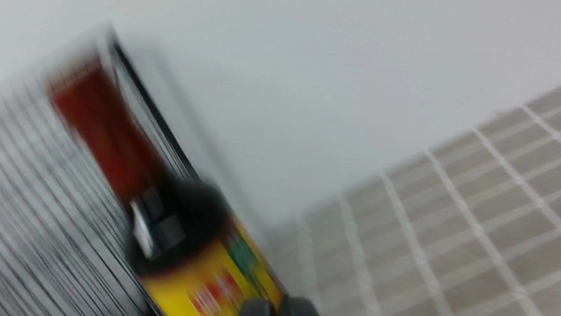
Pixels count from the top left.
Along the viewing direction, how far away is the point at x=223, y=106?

About 57.1cm

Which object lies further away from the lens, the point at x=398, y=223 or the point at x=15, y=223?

The point at x=15, y=223

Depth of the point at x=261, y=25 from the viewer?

About 53.8cm

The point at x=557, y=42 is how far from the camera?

About 54.6cm

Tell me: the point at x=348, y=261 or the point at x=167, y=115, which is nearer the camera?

The point at x=348, y=261

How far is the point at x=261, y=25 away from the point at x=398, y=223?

About 21.6cm

